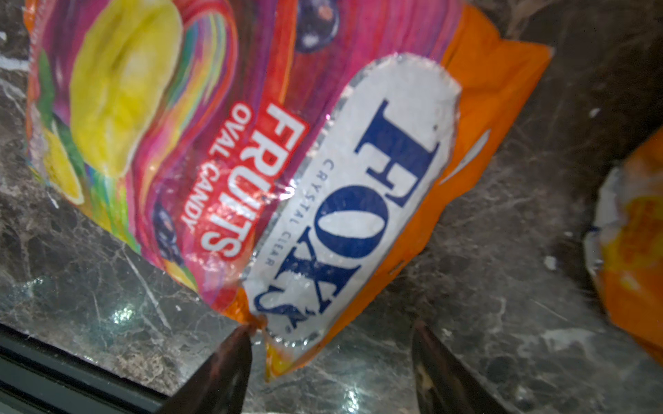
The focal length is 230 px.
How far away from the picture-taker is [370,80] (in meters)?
0.055

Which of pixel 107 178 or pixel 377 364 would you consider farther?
pixel 377 364

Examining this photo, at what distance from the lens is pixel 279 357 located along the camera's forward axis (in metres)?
0.085

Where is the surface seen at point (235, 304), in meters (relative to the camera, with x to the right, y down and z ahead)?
(-0.034, 0.032, 0.081)

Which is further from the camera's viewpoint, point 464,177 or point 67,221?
point 67,221

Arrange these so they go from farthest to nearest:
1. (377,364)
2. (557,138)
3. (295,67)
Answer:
(377,364), (557,138), (295,67)

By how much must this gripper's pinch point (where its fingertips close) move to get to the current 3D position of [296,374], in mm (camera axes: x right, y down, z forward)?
(-17, 29, 21)

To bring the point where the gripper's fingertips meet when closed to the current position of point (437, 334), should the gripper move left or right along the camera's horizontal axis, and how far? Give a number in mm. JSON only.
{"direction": "right", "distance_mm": 46}

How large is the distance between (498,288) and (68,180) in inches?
6.45

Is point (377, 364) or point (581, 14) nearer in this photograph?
point (581, 14)

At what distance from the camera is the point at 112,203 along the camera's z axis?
0.075m

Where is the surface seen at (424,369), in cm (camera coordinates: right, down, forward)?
(3.2, 5.3, 8.0)

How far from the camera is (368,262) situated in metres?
0.067

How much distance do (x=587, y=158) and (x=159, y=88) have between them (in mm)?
133

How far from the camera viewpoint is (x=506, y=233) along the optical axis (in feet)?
0.284

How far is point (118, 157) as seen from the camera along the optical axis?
67 mm

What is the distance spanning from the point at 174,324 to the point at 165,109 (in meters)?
0.111

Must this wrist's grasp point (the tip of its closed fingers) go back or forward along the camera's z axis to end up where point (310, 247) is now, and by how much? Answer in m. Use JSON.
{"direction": "back", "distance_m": 0.029}

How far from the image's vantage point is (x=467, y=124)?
0.197ft

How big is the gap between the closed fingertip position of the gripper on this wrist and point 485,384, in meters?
0.071

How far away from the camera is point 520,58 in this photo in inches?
2.34

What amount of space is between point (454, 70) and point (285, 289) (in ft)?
0.237

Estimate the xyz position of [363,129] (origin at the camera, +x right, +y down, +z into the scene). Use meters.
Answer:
(0.008, -0.017, 0.057)

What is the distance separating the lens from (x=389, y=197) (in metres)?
0.060

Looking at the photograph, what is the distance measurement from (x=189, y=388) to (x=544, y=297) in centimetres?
12.3

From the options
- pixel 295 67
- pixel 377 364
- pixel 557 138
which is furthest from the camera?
pixel 377 364

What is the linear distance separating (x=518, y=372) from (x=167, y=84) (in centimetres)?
15.7
